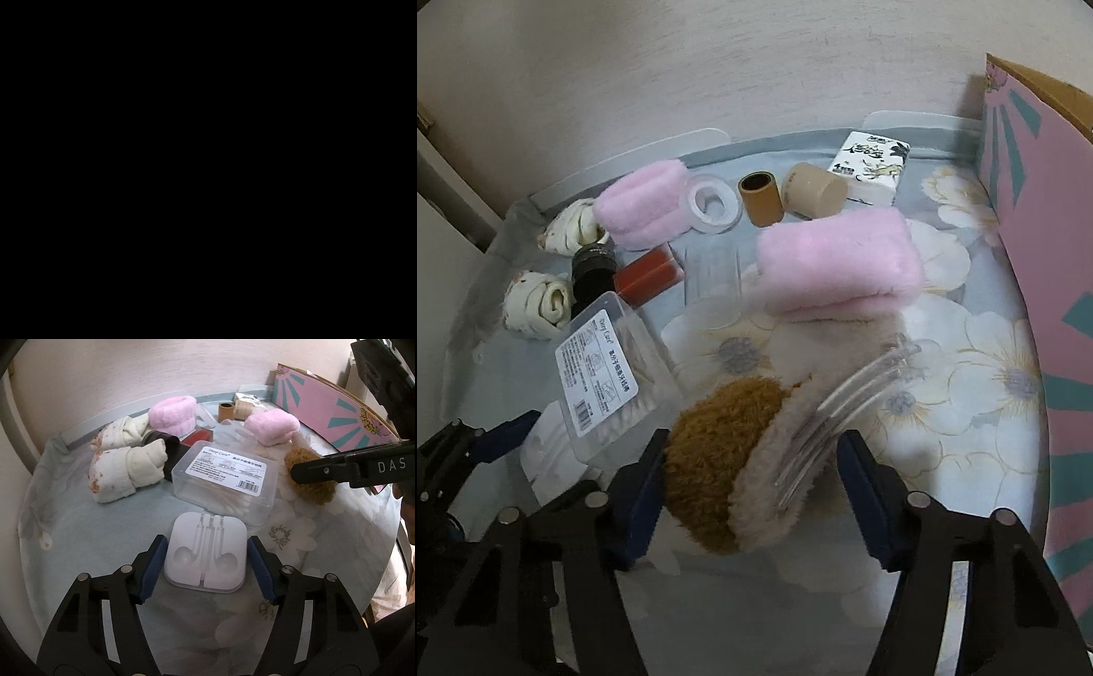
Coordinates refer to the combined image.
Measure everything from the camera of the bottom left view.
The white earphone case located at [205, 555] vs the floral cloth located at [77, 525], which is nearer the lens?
white earphone case
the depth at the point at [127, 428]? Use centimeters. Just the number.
17.0
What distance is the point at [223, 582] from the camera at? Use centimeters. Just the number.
9.9
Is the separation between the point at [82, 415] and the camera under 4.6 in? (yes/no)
no
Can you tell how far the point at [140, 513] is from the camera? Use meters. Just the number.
0.144
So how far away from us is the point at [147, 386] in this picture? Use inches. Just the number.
8.3
